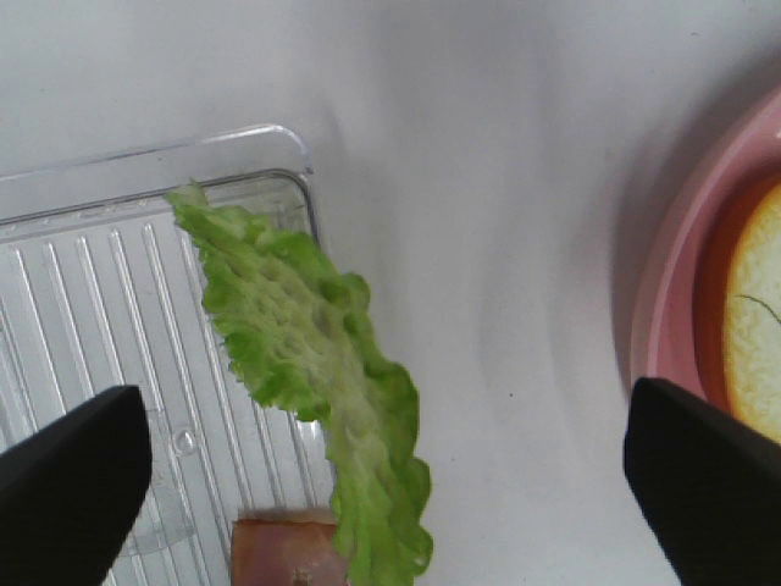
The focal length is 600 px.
### In the left-right direction, how far is the tray @ 101,283 from the fingers? Roughly is fine. Use a full sentence.
With respect to the gripper tips, the lateral displacement of the tray @ 101,283 is 9 centimeters to the left.

### how much further forward from the gripper tips to the tray @ 101,283
Roughly is fine. Use a full sentence.
Looking down the gripper's axis, the fingertips are behind the tray @ 101,283 by 9 centimeters.

